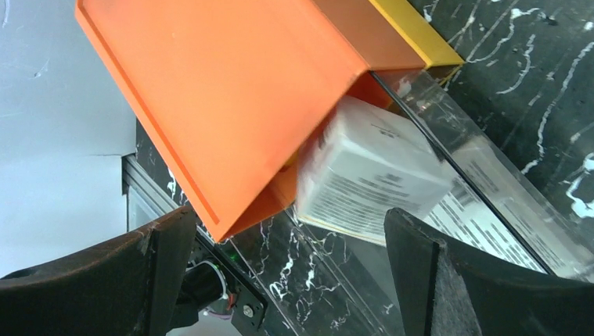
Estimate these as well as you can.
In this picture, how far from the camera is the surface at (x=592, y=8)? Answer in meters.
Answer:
0.190m
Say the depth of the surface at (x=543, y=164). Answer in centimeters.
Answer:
22.3cm
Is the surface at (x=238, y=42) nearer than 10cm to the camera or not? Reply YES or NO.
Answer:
NO
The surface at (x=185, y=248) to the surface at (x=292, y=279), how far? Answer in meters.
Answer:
0.314m
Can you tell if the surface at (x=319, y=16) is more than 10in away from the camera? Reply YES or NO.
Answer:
NO
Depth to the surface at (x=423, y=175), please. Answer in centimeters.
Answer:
15.9cm
